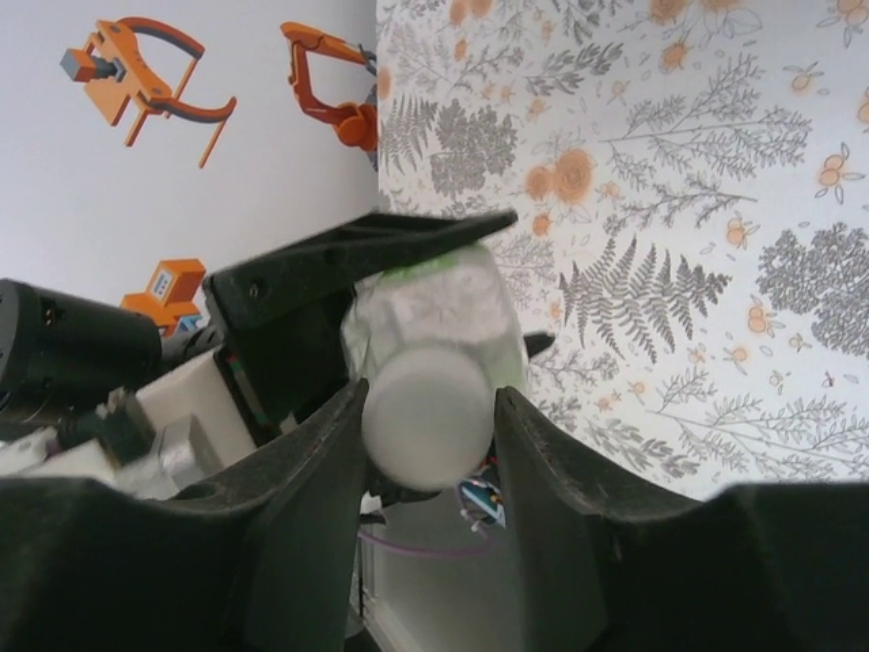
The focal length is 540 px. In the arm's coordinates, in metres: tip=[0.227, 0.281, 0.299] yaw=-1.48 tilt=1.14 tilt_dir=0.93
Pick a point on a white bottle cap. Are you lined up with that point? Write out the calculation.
White bottle cap: at (428, 414)
Going straight down, the gripper lands at: (867, 301)
Gap right in the image ≈ 0.017 m, ignoring height (the point only appears left of the landing spot because of the viewpoint)
Gap up in the image ≈ 0.002 m
Image right, in the arm's axes = (cos(yaw), sin(yaw)) = (cos(-1.48), sin(-1.48)) = (0.091, -0.996)
Image up, in the arm's axes = (-sin(yaw), cos(yaw)) = (0.996, 0.091)
Move = gap right × image right + gap up × image up = 0.017 × (0.091, -0.996) + 0.002 × (0.996, 0.091) = (0.004, -0.017) m
New position = tip + move = (0.227, 0.281) + (0.004, -0.017) = (0.231, 0.264) m
Length of the move = √(0.004² + (-0.017)²) = 0.017 m
Lined up (within 0.02 m)? 0.017 < 0.02, so yes
